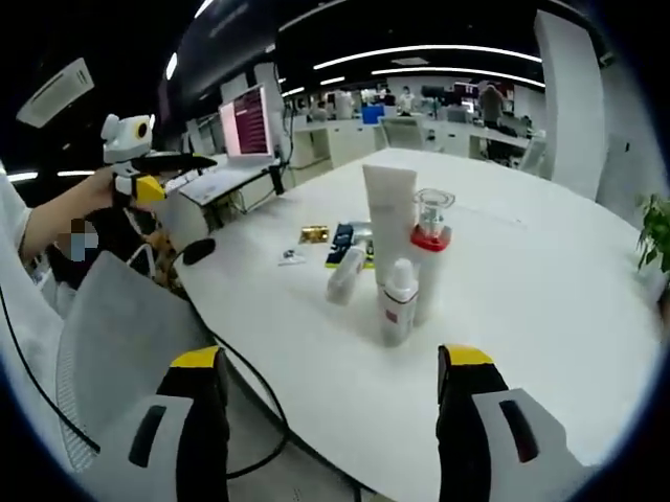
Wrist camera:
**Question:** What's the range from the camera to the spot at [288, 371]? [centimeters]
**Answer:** It's about 24.3 centimeters away.

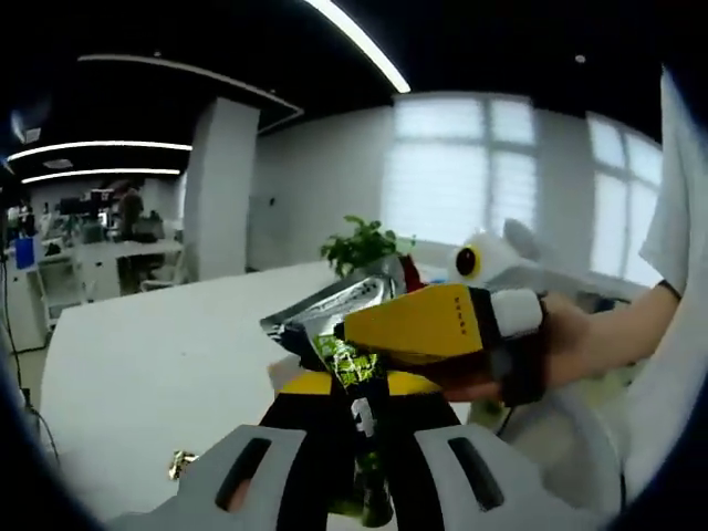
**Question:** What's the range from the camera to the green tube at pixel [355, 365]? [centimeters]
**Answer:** It's about 9.5 centimeters away.

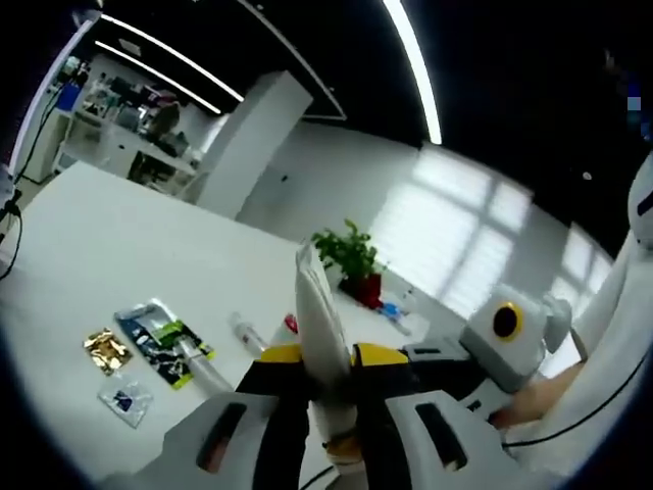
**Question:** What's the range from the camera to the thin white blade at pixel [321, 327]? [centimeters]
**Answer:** It's about 8.4 centimeters away.

